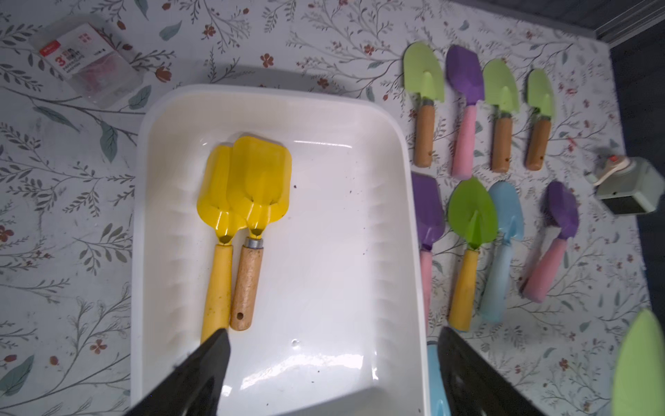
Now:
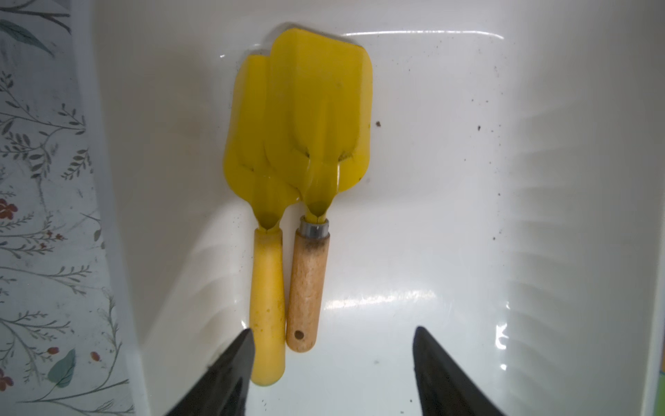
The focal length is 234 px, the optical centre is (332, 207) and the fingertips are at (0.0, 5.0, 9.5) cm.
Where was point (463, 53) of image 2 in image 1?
[339, 154]
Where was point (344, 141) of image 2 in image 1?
[274, 194]
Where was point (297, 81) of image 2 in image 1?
[248, 161]
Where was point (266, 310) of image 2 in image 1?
[218, 297]
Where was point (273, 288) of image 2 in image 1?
[224, 282]
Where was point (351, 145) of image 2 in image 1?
[277, 196]
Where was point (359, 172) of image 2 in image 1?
[282, 212]
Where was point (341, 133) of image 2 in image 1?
[272, 190]
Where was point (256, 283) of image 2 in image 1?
[213, 279]
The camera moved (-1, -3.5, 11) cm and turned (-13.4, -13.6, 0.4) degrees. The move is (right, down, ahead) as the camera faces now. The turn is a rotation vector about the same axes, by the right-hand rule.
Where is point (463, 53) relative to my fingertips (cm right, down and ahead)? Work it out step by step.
In image 1: (339, 154)
Lens distortion: small
Corrected for the turn = (339, 154) rotated by (13.4, 13.6, -0.4) degrees = (399, 88)
Parallax in x = 399 - 463 = -64 px
Pixels from centre = 399 - 332 = 67 px
Depth = (focal length * move right - pixels from centre * move ahead) / parallax = (234 * (-1) - 67 * 11) / (-64) = (-234 - 737) / (-64) = -971 / (-64) = 15.2 cm
Right of the camera ~ 8.5 cm
Down from the camera ~ -9.4 cm
From the fingertips = (right, down, depth) - fingertips = (8.5, -9.4, 15.2) - (0.0, 5.0, 9.5) = (8.5, -14.4, 5.7) cm
Would closing now pinch that exact spot? no
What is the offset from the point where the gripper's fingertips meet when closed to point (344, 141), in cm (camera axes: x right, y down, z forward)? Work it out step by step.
In image 1: (274, 194)
Lens distortion: small
Corrected for the turn = (274, 194) rotated by (13.4, 13.6, -0.4) degrees = (329, 139)
Parallax in x = 329 - 344 = -15 px
Pixels from centre = 329 - 332 = -3 px
Depth = (focal length * move right - pixels from centre * move ahead) / parallax = (234 * (-1) - (-3) * 11) / (-15) = (-234 - (-33)) / (-15) = -201 / (-15) = 13.4 cm
Right of the camera ~ 0.7 cm
Down from the camera ~ -3.5 cm
From the fingertips = (right, down, depth) - fingertips = (0.7, -3.5, 13.4) - (0.0, 5.0, 9.5) = (0.7, -8.5, 3.9) cm
Would closing now pinch that exact spot? no
